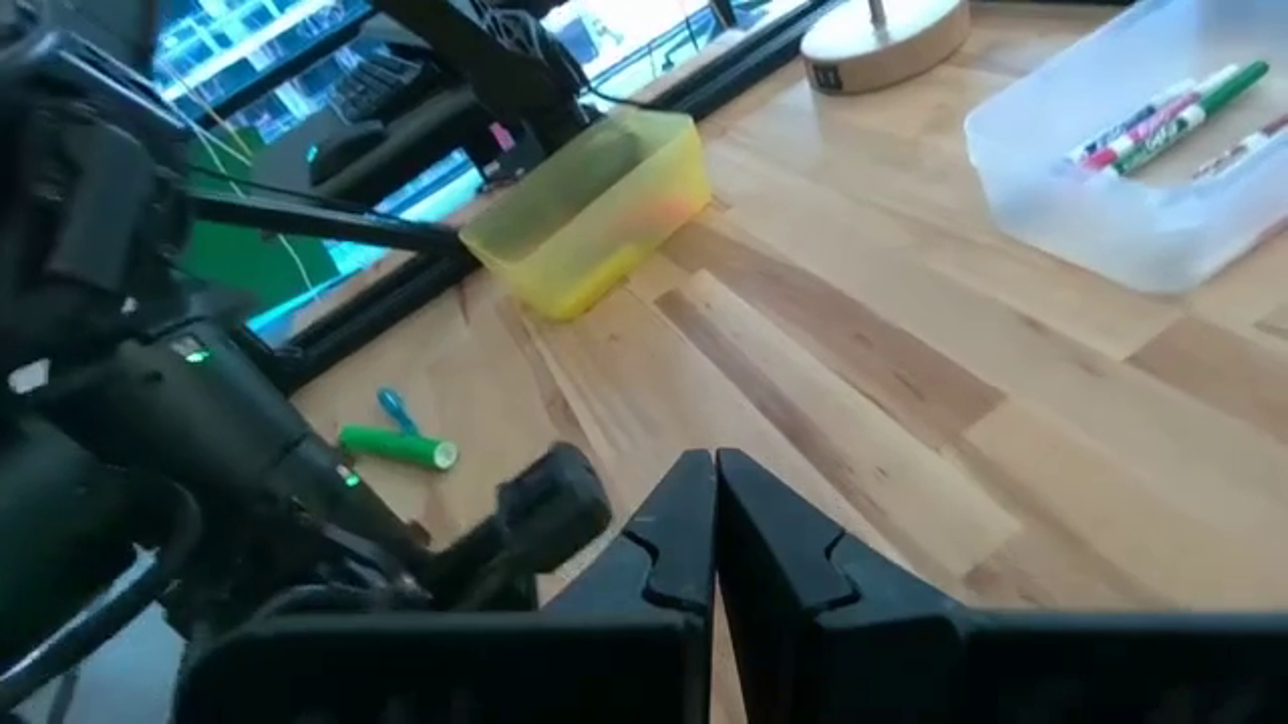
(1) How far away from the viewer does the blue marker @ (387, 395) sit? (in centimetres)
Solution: The blue marker @ (387, 395) sits about 51.9 cm away.
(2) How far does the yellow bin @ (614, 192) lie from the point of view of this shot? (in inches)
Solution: Estimated at 18.6 in.
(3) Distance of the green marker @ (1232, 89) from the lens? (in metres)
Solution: Close to 0.353 m.
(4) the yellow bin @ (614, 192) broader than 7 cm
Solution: yes
